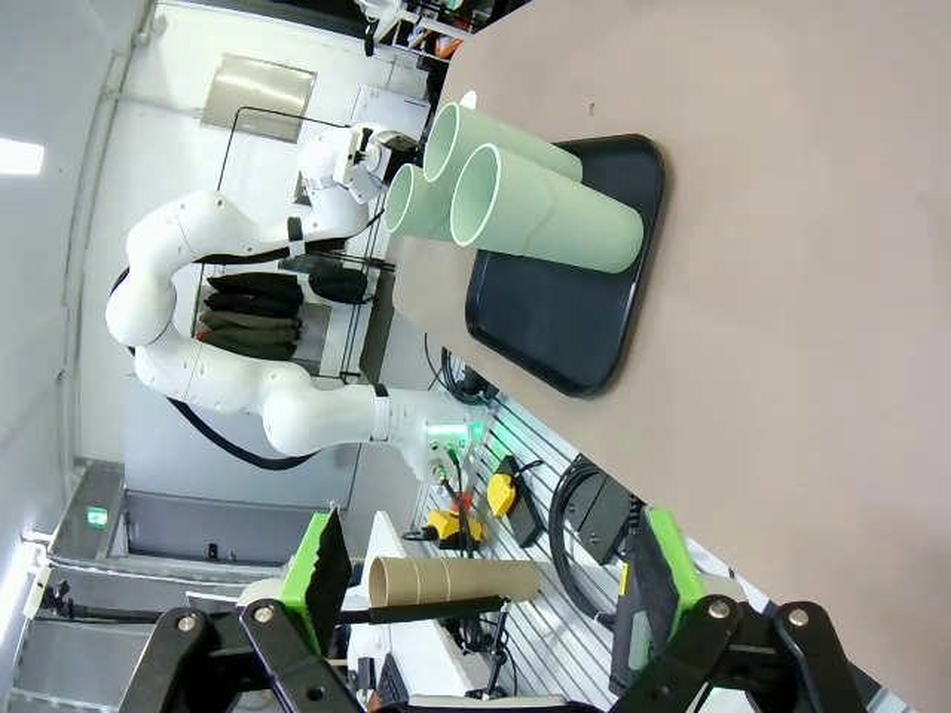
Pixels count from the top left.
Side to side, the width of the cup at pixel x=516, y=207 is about 71 millimeters.
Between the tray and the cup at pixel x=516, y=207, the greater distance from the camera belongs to the tray.
